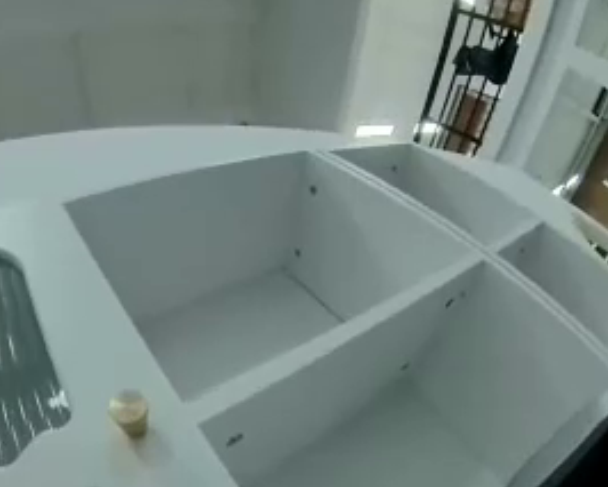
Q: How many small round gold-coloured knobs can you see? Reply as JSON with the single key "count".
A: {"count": 1}
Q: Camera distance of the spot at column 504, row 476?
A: 417 millimetres.
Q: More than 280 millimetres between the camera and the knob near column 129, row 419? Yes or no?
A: No.
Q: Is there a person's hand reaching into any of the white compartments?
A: No, there is no hand in any of the compartments.
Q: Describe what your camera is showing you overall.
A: You are looking at a white piece of furniture with open, box-like compartments separated by thin dividers with small holes or fittings in them. A little gold-coloured piece sits on the white surface in front, near a dark, shiny panel with a wavy edge. Behind are pale walls and, towards the upper right, a dark metal rack holding some items.
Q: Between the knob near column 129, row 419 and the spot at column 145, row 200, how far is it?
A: 352 millimetres.
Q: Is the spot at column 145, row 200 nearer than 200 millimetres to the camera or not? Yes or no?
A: No.
